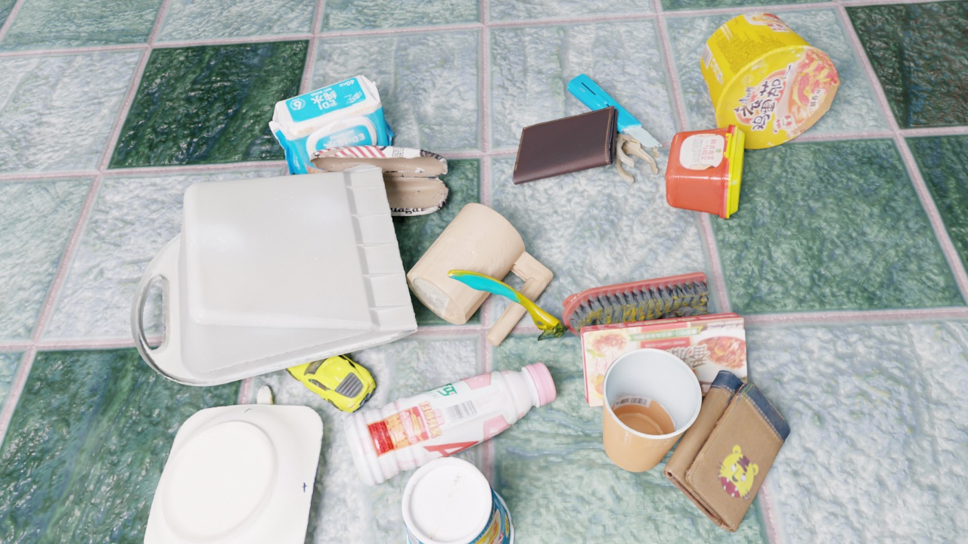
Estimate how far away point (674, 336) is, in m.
0.653
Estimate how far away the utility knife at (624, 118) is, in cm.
85.3
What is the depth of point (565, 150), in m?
0.820
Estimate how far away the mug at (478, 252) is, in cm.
73.1
